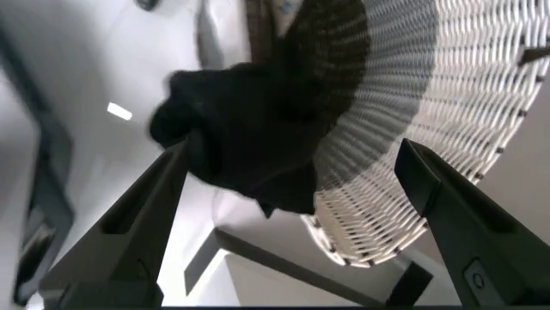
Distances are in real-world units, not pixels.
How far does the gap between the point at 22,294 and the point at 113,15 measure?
1.610ft

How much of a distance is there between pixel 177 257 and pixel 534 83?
2.419 ft

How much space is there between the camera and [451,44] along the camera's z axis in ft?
1.213

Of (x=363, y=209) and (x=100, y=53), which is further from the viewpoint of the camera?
(x=100, y=53)

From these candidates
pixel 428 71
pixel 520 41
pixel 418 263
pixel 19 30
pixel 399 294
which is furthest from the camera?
pixel 399 294

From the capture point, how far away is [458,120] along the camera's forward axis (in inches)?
13.87

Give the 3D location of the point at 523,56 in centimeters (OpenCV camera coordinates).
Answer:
(26.9, -10.6, 29.4)

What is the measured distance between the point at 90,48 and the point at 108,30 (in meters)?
0.048

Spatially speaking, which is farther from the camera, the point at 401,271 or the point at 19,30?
the point at 401,271

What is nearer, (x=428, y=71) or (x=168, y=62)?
(x=428, y=71)

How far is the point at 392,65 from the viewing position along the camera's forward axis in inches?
18.33

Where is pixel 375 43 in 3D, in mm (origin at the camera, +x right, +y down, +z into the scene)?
(184, -201, 498)

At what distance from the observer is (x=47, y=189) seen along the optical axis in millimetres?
388

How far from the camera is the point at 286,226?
79.1 centimetres

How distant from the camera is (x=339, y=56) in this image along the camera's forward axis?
55.1 centimetres

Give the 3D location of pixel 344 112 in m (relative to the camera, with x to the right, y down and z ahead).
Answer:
(0.138, -0.083, 0.540)

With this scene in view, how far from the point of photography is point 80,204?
58.8 centimetres

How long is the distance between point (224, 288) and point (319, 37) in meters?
0.545

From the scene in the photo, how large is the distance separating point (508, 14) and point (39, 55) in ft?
2.325

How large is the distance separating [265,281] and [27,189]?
48.4cm

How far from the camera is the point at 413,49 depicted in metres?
0.426

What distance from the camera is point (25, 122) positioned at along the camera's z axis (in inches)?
13.28

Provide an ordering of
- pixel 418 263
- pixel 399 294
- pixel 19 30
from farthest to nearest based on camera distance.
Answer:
1. pixel 399 294
2. pixel 418 263
3. pixel 19 30
